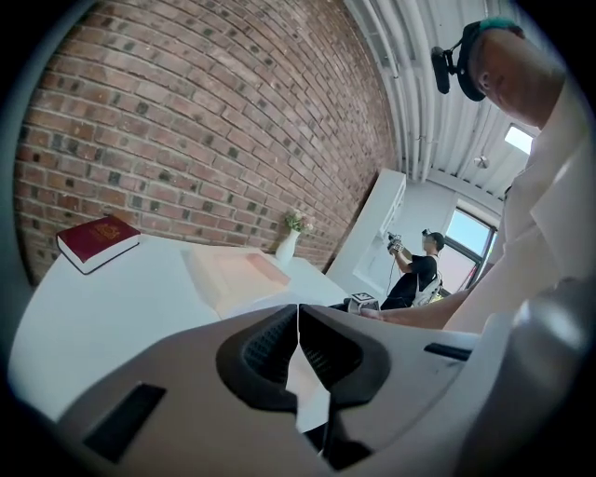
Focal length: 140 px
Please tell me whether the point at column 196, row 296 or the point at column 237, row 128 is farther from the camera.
point at column 237, row 128

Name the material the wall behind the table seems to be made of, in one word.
Brick

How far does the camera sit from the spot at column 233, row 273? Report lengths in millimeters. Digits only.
525

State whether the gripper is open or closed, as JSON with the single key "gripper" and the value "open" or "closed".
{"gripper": "closed"}

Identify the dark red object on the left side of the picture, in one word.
Book

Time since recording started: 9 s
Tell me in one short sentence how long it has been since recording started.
It has been 9 seconds since recording started.

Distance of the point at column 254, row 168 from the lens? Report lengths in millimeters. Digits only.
609

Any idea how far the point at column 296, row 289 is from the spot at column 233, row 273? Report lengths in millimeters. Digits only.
317

